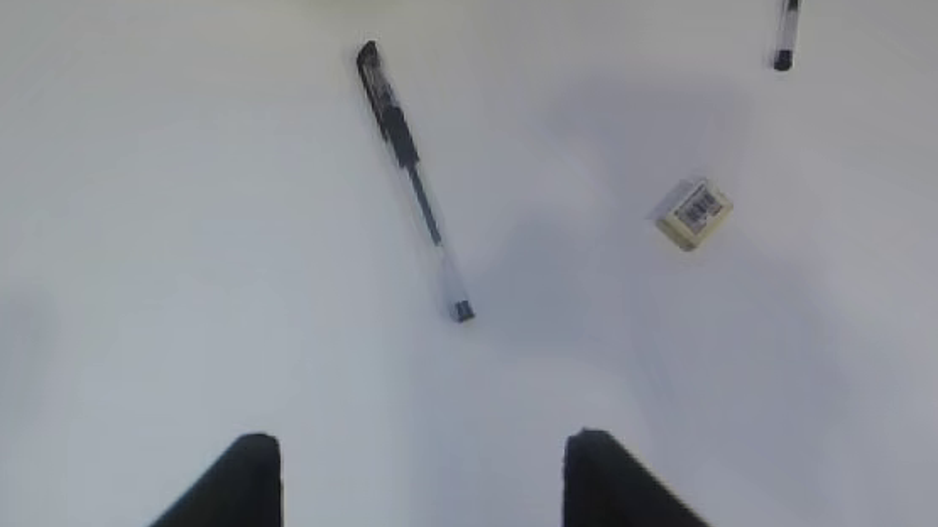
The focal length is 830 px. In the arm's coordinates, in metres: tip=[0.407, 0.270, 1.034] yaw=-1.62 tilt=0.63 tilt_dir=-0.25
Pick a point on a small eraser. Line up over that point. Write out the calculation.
Small eraser: at (697, 215)
Going straight down, the gripper lands at: (330, 485)
Error right in the picture ≈ 0.179 m
Error up in the picture ≈ 0.134 m
Picture right, in the arm's axes = (cos(yaw), sin(yaw)) = (cos(-1.62), sin(-1.62)) = (-0.049, -0.999)
Picture up, in the arm's axes = (-sin(yaw), cos(yaw)) = (0.999, -0.049)
Move = error right × picture right + error up × picture up = 0.179 × (-0.049, -0.999) + 0.134 × (0.999, -0.049) = (0.125, -0.185) m
Target = tip + move = (0.407, 0.270) + (0.125, -0.185) = (0.532, 0.085) m
Length of the move = √(0.125² + (-0.185)²) = 0.223 m
Lined up already (within 0.02 m)? 0.223 ≥ 0.02, so no
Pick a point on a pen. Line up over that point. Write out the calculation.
Pen: at (381, 93)
Going straight down, the gripper lands at: (330, 485)
Error right in the picture ≈ 0.019 m
Error up in the picture ≈ 0.192 m
Picture right, in the arm's axes = (cos(yaw), sin(yaw)) = (cos(-1.62), sin(-1.62)) = (-0.049, -0.999)
Picture up, in the arm's axes = (-sin(yaw), cos(yaw)) = (0.999, -0.049)
Move = error right × picture right + error up × picture up = 0.019 × (-0.049, -0.999) + 0.192 × (0.999, -0.049) = (0.191, -0.028) m
Target = tip + move = (0.407, 0.270) + (0.191, -0.028) = (0.598, 0.242) m
Length of the move = √(0.191² + (-0.028)²) = 0.193 m
Lined up already (within 0.02 m)? 0.193 ≥ 0.02, so no
